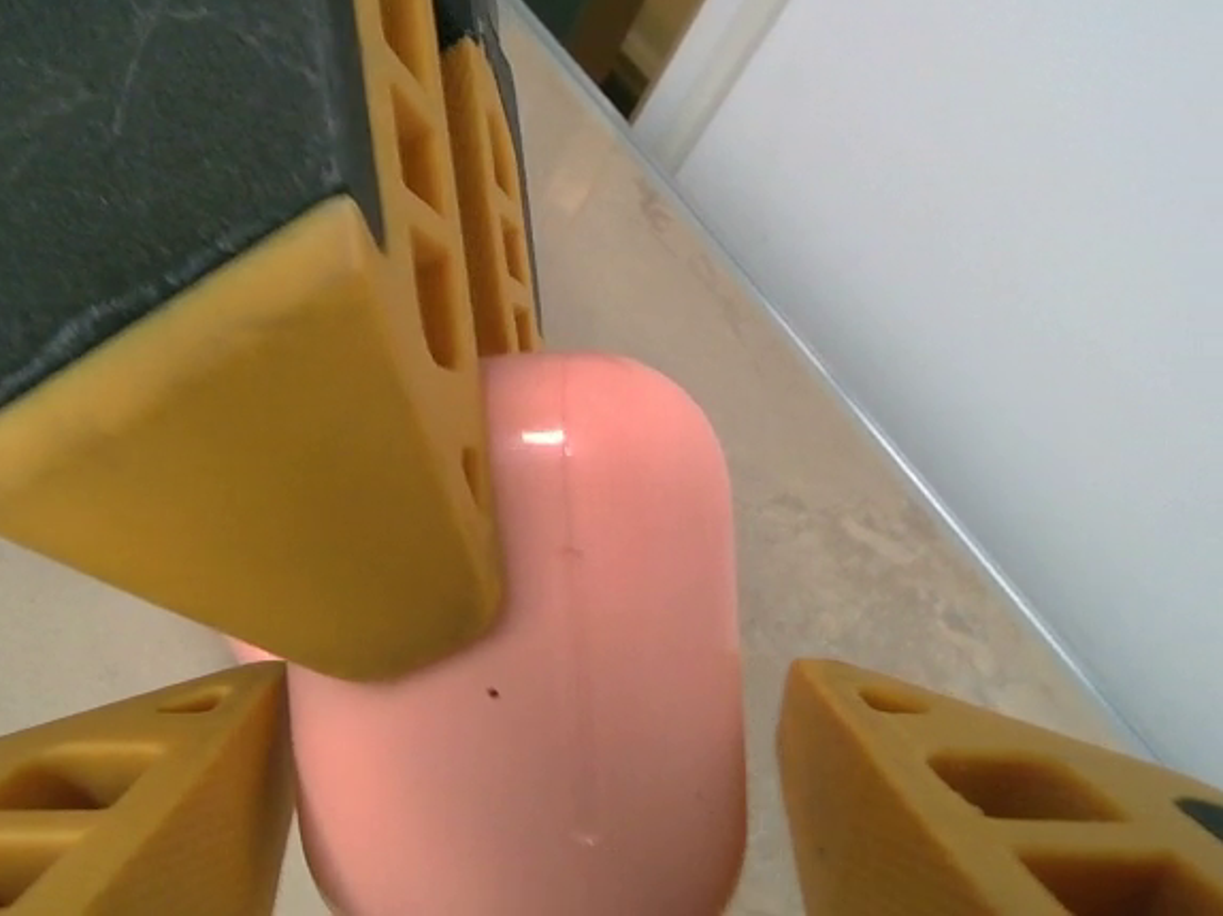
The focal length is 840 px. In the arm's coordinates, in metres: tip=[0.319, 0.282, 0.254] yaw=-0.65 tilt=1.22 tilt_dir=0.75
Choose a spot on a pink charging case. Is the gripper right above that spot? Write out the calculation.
Pink charging case: pixel (552, 772)
Where the gripper would land: (542, 702)
Error right in the picture ≈ -0.006 m
Error up in the picture ≈ -0.012 m
Picture right, in the arm's axes = (cos(yaw), sin(yaw)) = (cos(-0.65), sin(-0.65)) = (0.796, -0.605)
Picture up, in the arm's axes = (-sin(yaw), cos(yaw)) = (0.605, 0.796)
Move = error right × picture right + error up × picture up = -0.006 × (0.796, -0.605) + (-0.012) × (0.605, 0.796) = (-0.012, -0.006) m
New position = tip + move = (0.319, 0.282) + (-0.012, -0.006) = (0.307, 0.276) m
Length of the move = √((-0.012)² + (-0.006)²) = 0.013 m
Lined up (within 0.02 m)? 0.013 < 0.02, so yes
